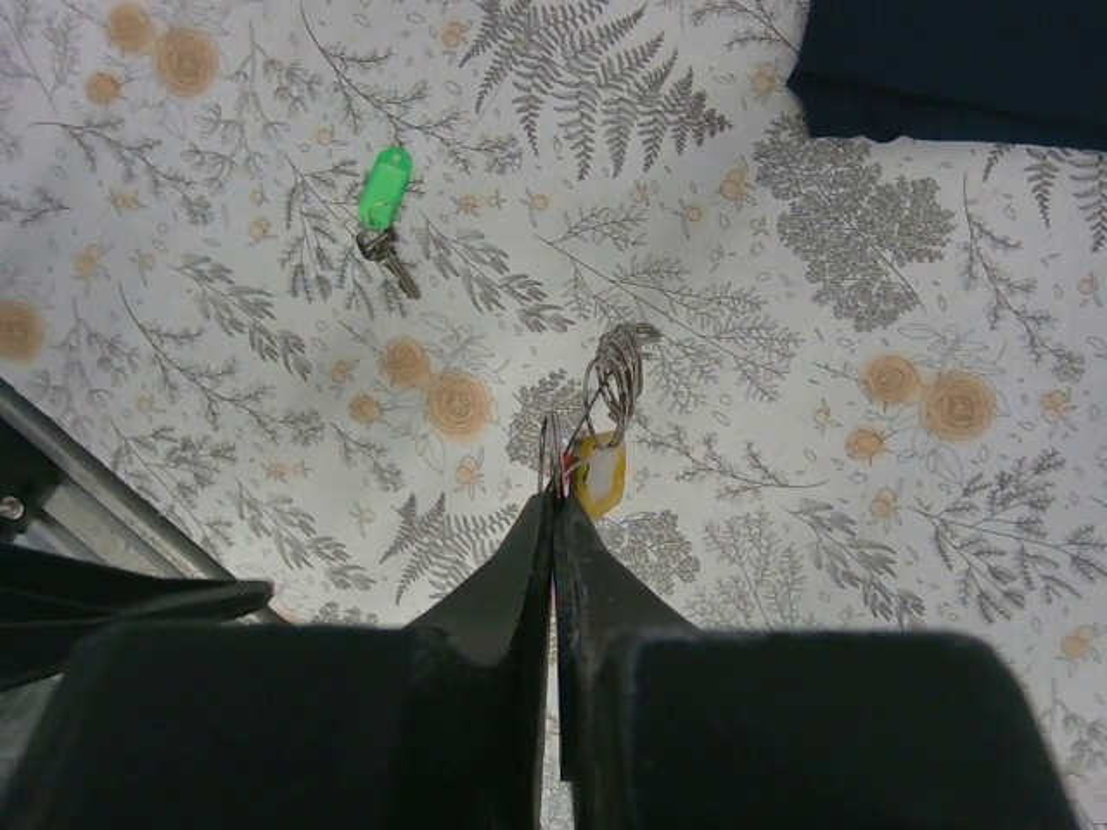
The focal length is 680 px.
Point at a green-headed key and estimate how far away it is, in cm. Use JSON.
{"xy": [390, 173], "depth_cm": 39.2}
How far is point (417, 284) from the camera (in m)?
0.402
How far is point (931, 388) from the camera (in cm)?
38.3
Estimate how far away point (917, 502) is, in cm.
39.0
